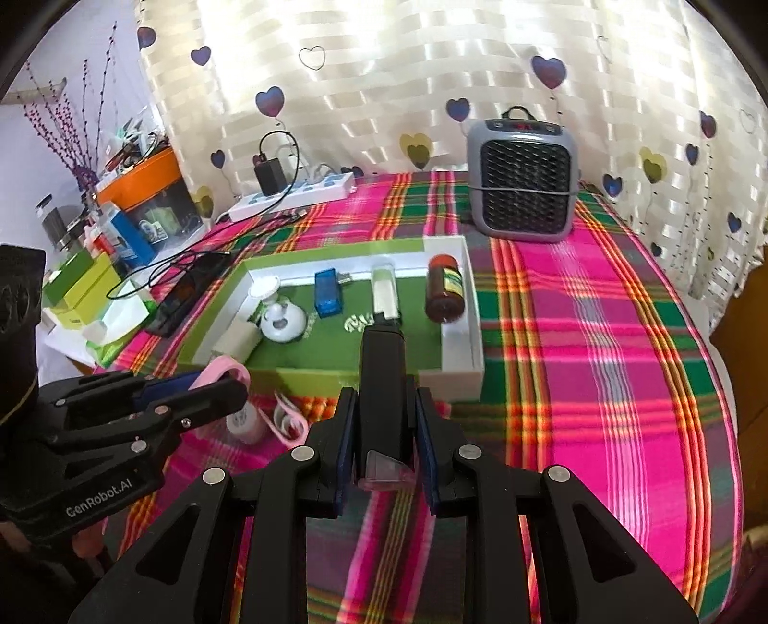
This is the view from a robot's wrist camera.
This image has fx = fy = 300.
- 2.5 in wide hole, the brown bottle seen at 444,306 pass or not
= Yes
- How much distance separates the camera from the grey fan heater seen at 523,163 (inches)? Leave out the unit.
= 9.0
- how far away is the brown bottle seen at 444,306 from the blue USB block seen at 326,284
Report lengths in inches. Leave out the unit.
= 4.4
- Which object, the brown bottle seen at 444,306 or the blue USB block seen at 326,284, has more distance to the camera?
= blue USB block
